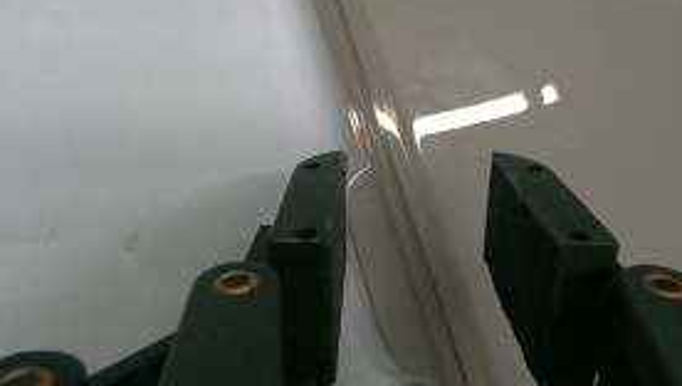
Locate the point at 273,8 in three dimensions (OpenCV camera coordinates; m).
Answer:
(-0.018, -0.049, 0.142)

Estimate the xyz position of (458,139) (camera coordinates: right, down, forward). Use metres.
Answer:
(0.031, -0.014, 0.138)

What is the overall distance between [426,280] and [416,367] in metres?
0.018

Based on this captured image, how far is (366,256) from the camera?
11.2 centimetres

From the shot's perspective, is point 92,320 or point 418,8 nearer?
point 92,320

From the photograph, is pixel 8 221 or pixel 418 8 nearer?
pixel 8 221

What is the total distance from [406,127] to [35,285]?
0.090 metres

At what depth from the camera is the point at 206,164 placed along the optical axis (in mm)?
138

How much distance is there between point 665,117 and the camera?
0.176 m

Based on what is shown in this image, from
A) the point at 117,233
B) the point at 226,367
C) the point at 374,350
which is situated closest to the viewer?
the point at 226,367

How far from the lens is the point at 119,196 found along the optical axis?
12.9cm

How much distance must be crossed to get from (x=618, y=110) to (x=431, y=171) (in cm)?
8.4

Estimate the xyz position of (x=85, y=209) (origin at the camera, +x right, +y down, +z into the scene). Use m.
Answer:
(-0.058, 0.004, 0.126)

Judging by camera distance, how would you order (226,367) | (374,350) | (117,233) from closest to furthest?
(226,367) → (374,350) → (117,233)

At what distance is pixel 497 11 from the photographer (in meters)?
0.169

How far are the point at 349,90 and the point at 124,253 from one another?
0.211ft

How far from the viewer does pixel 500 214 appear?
9.1 centimetres

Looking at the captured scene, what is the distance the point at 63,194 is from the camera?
125 mm

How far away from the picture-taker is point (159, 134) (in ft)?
0.452

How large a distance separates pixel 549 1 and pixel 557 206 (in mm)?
130

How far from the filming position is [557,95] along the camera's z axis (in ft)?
0.538

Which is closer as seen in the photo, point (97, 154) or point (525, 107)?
point (97, 154)

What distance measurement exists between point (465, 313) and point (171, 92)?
9.3cm
